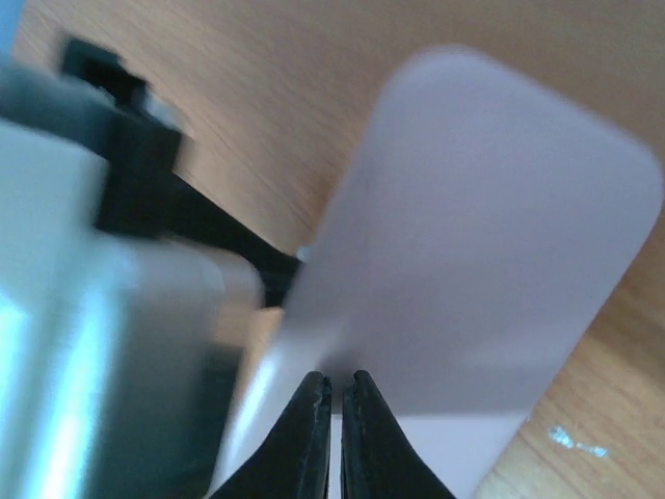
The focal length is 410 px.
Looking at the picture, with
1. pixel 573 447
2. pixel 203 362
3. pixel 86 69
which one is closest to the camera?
pixel 203 362

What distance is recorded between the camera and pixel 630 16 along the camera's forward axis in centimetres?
11.7

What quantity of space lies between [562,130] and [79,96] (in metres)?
0.12

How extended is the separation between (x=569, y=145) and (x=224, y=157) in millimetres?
158

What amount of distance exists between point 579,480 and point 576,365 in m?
0.03

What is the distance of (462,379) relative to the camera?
13.2 cm

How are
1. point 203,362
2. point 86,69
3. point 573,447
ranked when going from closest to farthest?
point 203,362 < point 86,69 < point 573,447

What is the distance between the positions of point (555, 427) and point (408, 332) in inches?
2.05

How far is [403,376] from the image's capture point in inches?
5.55

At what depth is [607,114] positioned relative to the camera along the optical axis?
118 millimetres

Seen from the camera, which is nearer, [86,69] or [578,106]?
[86,69]

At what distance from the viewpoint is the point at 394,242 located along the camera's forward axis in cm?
14.7

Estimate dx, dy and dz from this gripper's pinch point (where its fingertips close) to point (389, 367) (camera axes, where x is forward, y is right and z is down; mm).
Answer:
(49, 19, 10)

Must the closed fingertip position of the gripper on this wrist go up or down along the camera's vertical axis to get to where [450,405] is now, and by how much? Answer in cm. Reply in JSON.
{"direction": "down", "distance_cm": 1.9}

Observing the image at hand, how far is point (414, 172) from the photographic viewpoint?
145mm

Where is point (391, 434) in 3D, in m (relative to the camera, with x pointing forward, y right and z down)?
(0.066, 0.010, 0.030)

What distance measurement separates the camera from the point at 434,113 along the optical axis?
5.63 inches

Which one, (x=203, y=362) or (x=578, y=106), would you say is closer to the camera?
(x=203, y=362)

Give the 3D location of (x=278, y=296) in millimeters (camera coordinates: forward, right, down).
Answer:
(140, -18, 17)

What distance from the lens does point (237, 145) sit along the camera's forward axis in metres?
0.21

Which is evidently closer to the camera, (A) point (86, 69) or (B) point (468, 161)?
(A) point (86, 69)

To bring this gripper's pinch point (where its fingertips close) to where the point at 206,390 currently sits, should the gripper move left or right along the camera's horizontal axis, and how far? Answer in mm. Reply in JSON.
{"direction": "left", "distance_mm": 19}

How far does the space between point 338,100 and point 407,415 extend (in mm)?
127

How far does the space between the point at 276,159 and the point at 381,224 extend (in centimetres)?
6.9

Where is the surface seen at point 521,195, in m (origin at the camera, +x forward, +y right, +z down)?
(0.125, 0.058, -0.016)

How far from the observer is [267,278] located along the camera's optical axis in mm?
135

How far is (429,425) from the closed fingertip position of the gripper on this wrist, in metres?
0.06
